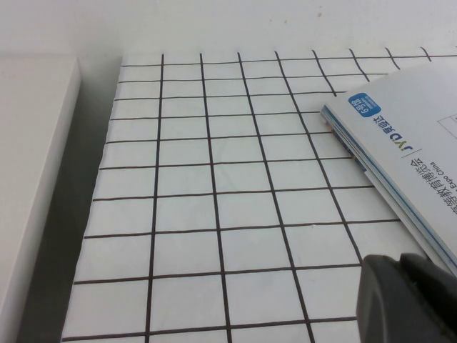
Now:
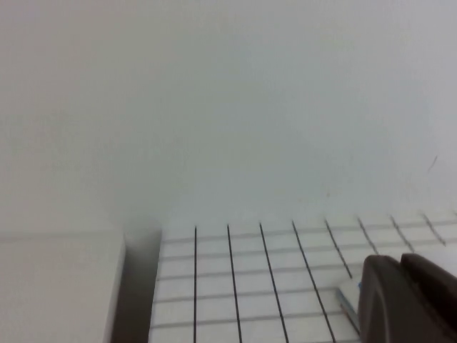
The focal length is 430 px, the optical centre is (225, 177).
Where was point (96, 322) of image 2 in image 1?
[41, 136]
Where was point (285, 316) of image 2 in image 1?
[262, 135]
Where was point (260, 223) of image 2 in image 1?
[238, 53]
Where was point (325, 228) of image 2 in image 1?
[313, 58]
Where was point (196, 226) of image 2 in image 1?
[163, 53]
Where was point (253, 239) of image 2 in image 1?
[229, 67]
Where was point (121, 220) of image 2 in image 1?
[73, 39]
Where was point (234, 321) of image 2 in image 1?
[204, 138]
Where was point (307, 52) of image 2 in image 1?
out of view
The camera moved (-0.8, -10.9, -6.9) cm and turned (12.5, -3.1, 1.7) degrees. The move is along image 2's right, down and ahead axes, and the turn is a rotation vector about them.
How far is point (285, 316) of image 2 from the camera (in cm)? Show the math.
Same point in image 1: (262, 135)
Lens distortion: small
Without the rotation = (262, 135) rotated by (-12.5, 3.1, -1.7) degrees = (286, 228)
Parallax in y = 228 - 316 = -88 px
Pixels from centre = 228 - 177 = 51 px
Depth = (focal length × move down - pixels from centre × move ahead) / parallax = (430 × (-10.9) - 51 × (-6.9)) / (-88) = (-4687 - (-351.9)) / (-88) = -4335.1 / (-88) = 49.3 cm
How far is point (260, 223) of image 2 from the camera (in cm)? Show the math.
Same point in image 1: (238, 53)
Lens distortion: small
Without the rotation = (238, 53) rotated by (-12.5, 3.1, -1.7) degrees = (258, 149)
Parallax in y = 149 - 223 = -74 px
Pixels from centre = 149 - 177 = -28 px
Depth = (focal length × move down - pixels from centre × move ahead) / parallax = (430 × (-10.9) - (-28) × (-6.9)) / (-74) = (-4687 - 193.2) / (-74) = -4880.2 / (-74) = 65.9 cm
